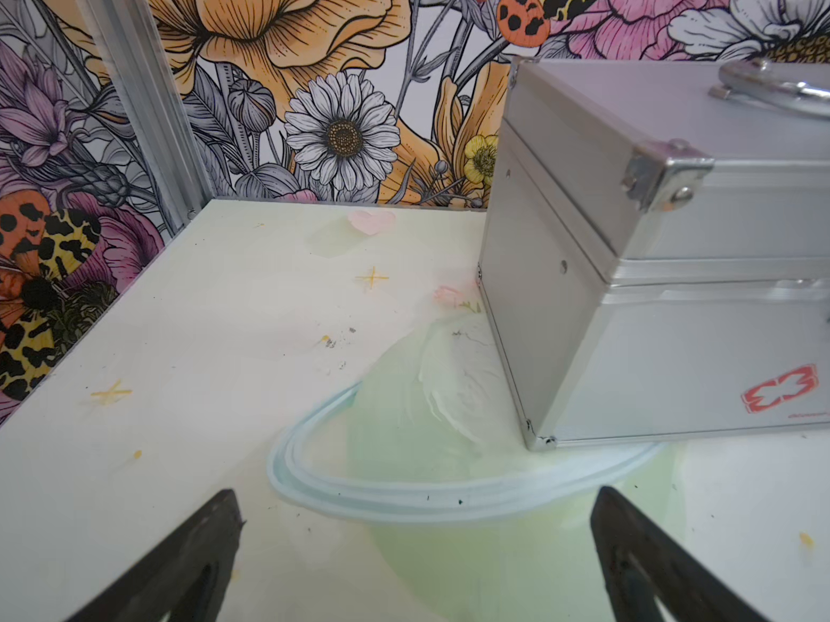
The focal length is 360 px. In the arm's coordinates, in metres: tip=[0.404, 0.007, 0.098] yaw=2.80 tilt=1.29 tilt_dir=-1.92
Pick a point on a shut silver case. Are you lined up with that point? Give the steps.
Shut silver case: at (723, 277)
Going straight down, the gripper lands at: (412, 596)
Gap right in the image ≈ 0.107 m
Gap up in the image ≈ 0.066 m
Image right, in the arm's axes = (cos(yaw), sin(yaw)) = (cos(2.80), sin(2.80)) = (-0.942, 0.335)
Image up, in the arm's axes = (-sin(yaw), cos(yaw)) = (-0.335, -0.942)
Move = gap right × image right + gap up × image up = 0.107 × (-0.942, 0.335) + 0.066 × (-0.335, -0.942) = (-0.123, -0.026) m
Target = tip + move = (0.404, 0.007) + (-0.123, -0.026) = (0.281, -0.019) m
Distance to move = √((-0.123)² + (-0.026)²) = 0.126 m
Lined up (within 0.02 m)? 0.126 ≥ 0.02, so no
